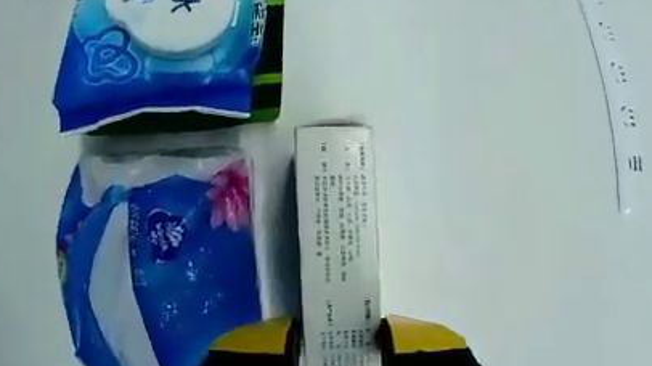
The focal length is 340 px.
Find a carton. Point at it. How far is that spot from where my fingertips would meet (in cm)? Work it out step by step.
Where the fingertips would meet: pixel (367, 308), depth ~ 12.8 cm
Carton: pixel (338, 275), depth ~ 11.2 cm
Forward = object depth - fingertip depth = 11.2 - 12.8 = -1.6 cm
Right of the fingertips ~ -1.2 cm
Down from the fingertips ~ -2.0 cm
Total distance = sqrt(forward**2 + right**2 + down**2) = sqrt((-1.6)**2 + (-1.2)**2 + (-2.0)**2) = 2.8 cm
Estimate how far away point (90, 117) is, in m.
0.120
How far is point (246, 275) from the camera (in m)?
0.130
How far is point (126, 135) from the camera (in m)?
0.164
